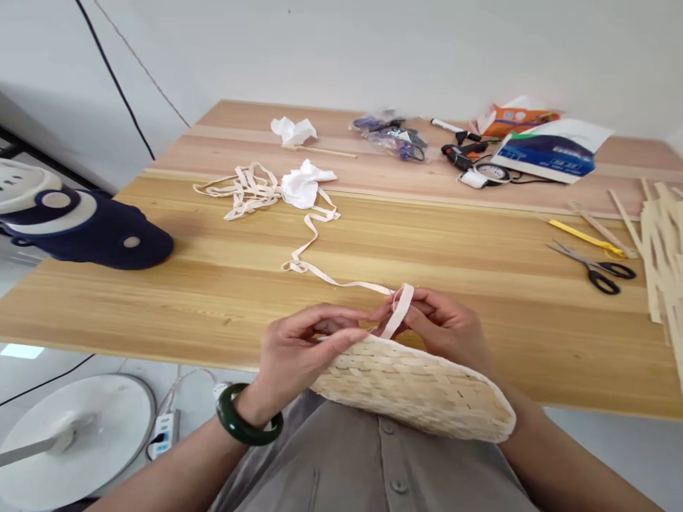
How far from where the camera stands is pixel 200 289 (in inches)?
13.28

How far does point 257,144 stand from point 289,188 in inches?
8.95

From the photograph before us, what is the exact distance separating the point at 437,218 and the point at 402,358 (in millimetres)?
332

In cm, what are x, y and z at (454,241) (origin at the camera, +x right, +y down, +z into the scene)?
(20.0, -3.4, 37.7)

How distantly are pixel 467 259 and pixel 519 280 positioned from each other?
8.6cm

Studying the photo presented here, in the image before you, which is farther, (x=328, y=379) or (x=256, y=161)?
(x=256, y=161)

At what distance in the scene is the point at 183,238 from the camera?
1.273ft

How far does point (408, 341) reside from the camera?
0.23 meters

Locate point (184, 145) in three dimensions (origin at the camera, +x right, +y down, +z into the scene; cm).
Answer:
(-35.0, -33.1, 54.0)

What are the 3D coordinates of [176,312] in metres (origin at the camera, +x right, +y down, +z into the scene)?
(-0.224, 0.103, 0.328)

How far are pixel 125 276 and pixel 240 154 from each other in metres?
0.38

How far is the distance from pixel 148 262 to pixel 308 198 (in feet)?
0.91

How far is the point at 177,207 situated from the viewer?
43.0 cm

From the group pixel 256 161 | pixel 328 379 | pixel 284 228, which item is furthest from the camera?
pixel 256 161

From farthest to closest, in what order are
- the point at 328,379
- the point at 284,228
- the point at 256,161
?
the point at 256,161 > the point at 284,228 > the point at 328,379

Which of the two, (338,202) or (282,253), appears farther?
(338,202)

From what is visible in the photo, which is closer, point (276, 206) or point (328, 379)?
point (328, 379)

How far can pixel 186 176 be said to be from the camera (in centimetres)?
47.1

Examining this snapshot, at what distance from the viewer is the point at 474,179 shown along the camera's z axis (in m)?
0.44

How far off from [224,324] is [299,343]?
6.76 inches

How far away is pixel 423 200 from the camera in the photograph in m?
0.43

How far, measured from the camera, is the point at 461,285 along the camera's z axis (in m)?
0.32

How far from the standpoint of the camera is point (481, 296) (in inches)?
12.29
